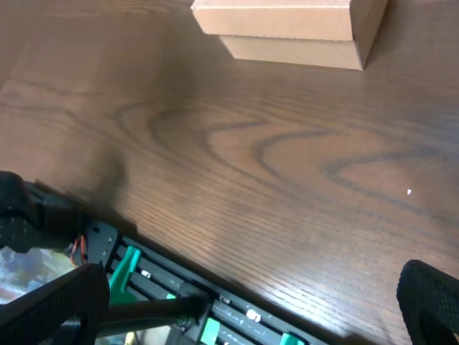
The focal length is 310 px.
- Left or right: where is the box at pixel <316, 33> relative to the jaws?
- Right, as far as I can tell.
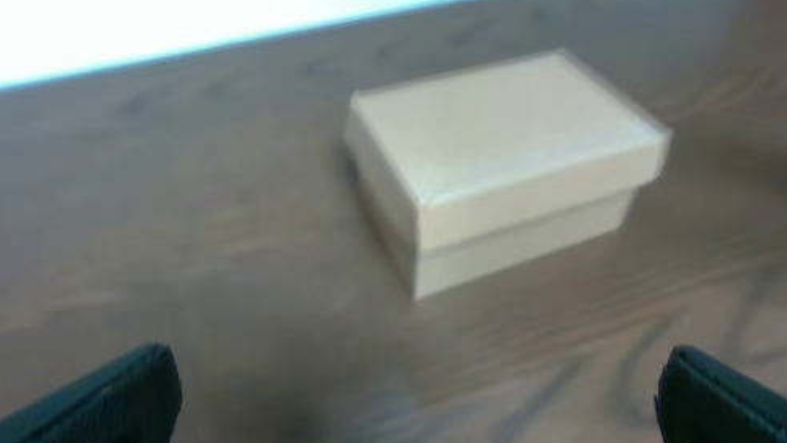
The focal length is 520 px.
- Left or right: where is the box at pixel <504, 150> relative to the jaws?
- Right, as far as I can tell.
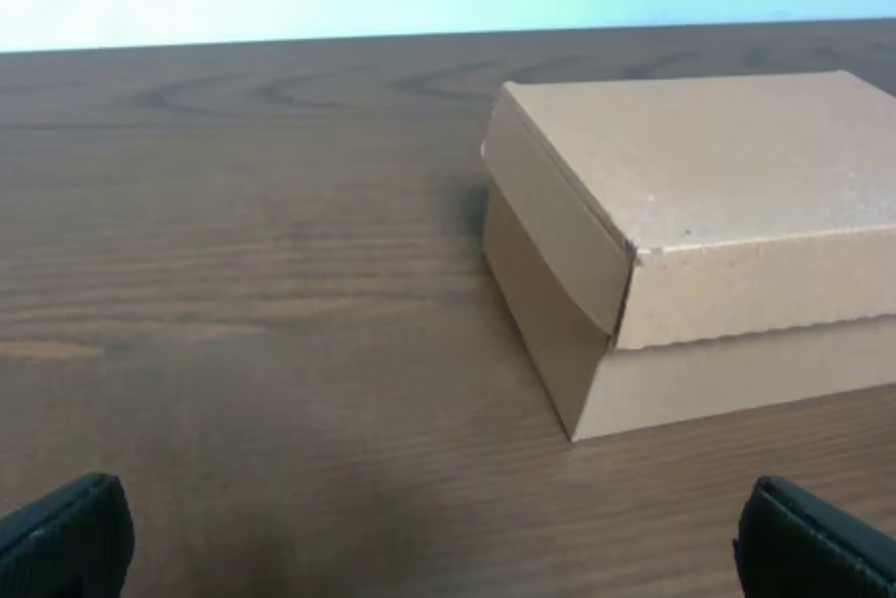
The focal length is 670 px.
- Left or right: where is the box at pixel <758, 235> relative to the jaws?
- Right, as far as I can tell.
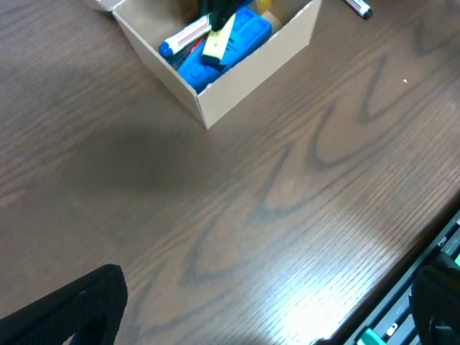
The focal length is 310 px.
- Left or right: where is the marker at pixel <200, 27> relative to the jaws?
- Left, as far as I can tell.
